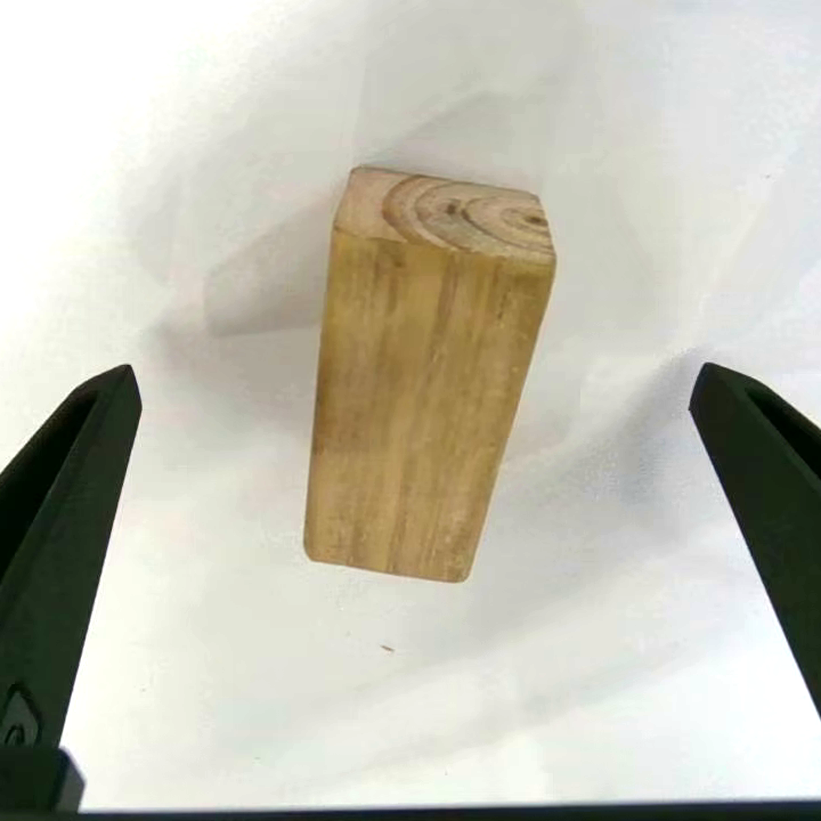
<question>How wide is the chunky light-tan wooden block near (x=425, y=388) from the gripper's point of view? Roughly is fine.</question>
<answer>1 inch</answer>
